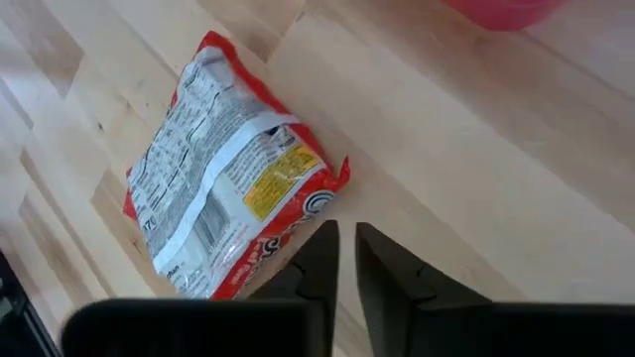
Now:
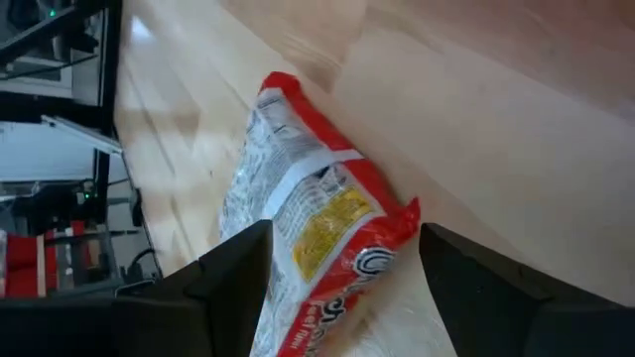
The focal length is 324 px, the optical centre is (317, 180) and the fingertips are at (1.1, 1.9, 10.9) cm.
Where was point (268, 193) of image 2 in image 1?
[218, 146]
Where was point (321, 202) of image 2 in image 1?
[276, 155]
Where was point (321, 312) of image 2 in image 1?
[263, 249]
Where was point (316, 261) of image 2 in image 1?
[270, 203]
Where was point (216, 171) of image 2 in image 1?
[109, 124]
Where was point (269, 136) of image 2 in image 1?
[218, 93]
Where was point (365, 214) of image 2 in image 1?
[315, 165]
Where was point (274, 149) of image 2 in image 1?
[225, 105]
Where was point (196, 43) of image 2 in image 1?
out of view
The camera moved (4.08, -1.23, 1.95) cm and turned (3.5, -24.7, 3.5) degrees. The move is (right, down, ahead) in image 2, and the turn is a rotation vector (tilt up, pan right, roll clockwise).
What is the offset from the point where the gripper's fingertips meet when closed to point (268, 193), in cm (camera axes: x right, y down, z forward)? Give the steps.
Same point in image 1: (218, 146)
Lens distortion: small
Corrected for the turn = (218, 146) rotated by (-3.5, 24.7, -3.5) degrees = (360, 169)
Shift in x = 360 − 268 = 92 px
Pixels from centre = 360 − 317 = 43 px
Depth = (focal length × move right − pixels from centre × move ahead) / shift = (324 × 4.08 − 43 × 1.95) / 92 = (1321.92 − 83.85) / 92 = 1238.07 / 92 = 13.5 cm
Right of the camera = (x − centre x) × depth / focal length = (268 − 317) × 13.5 / 324 = -2.0 cm
Down from the camera = (y − centre y) × depth / focal length = (193 − 180) × 13.5 / 324 = 0.5 cm
From the fingertips = (right, down, depth) − fingertips = (-2.0, 0.5, 13.5) − (1.1, 1.9, 10.9) = (-3.1, -1.4, 2.6) cm
If I closed now, would that point be between the fingertips? no
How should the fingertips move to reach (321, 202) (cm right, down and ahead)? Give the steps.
Same point in image 1: (276, 155)
Lens distortion: small
Corrected for the turn = (276, 155) rotated by (-3.5, 24.7, -3.5) degrees = (418, 173)
Shift in x = 418 − 321 = 97 px
Pixels from centre = 418 − 317 = 101 px
Depth = (focal length × move right − pixels from centre × move ahead) / shift = (324 × 4.08 − 101 × 1.95) / 97 = (1321.92 − 196.95) / 97 = 1124.97 / 97 = 11.6 cm
Right of the camera = (x − centre x) × depth / focal length = (321 − 317) × 11.6 / 324 = 0.1 cm
Down from the camera = (y − centre y) × depth / focal length = (202 − 180) × 11.6 / 324 = 0.8 cm
From the fingertips = (right, down, depth) − fingertips = (0.1, 0.8, 11.6) − (1.1, 1.9, 10.9) = (-1.0, -1.1, 0.7) cm
If I closed now, would that point be between the fingertips? maybe
